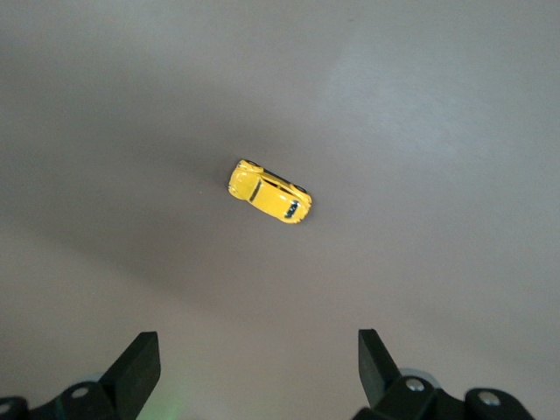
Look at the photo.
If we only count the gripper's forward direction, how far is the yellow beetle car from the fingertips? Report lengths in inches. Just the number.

9.5

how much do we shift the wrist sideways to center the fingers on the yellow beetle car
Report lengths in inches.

right 0.2

